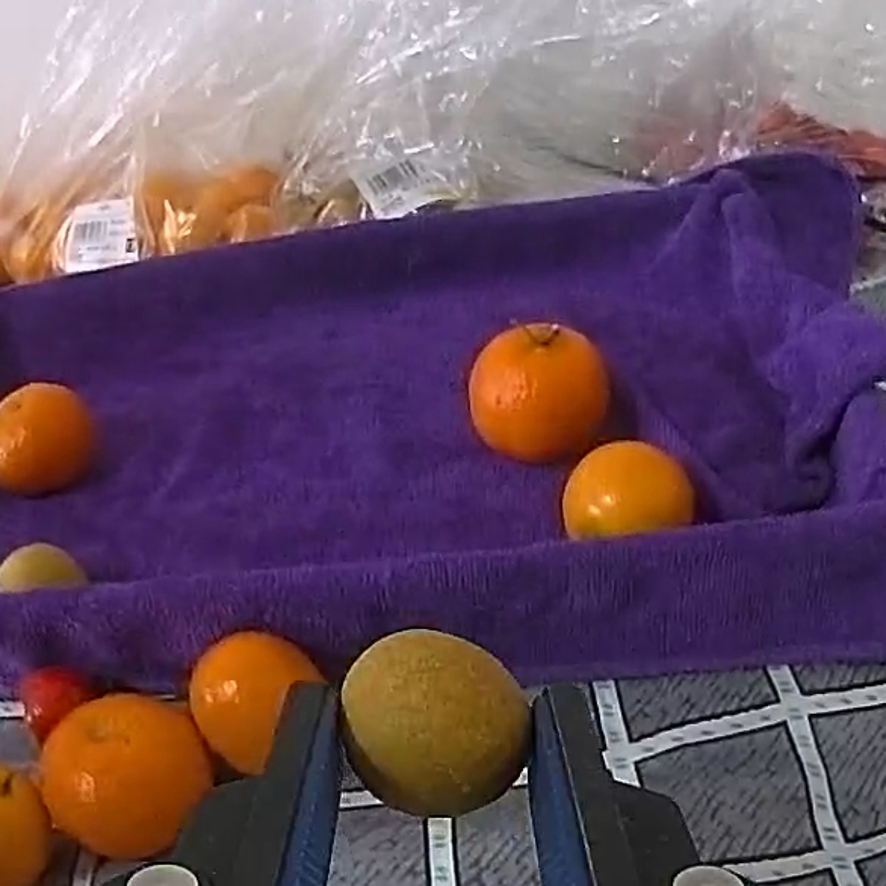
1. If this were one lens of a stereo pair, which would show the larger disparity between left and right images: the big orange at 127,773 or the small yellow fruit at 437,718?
the small yellow fruit
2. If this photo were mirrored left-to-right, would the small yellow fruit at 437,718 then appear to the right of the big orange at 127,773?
no
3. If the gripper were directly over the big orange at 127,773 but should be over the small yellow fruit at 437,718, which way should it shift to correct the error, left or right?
right
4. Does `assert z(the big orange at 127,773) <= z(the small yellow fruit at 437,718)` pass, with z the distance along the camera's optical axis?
no
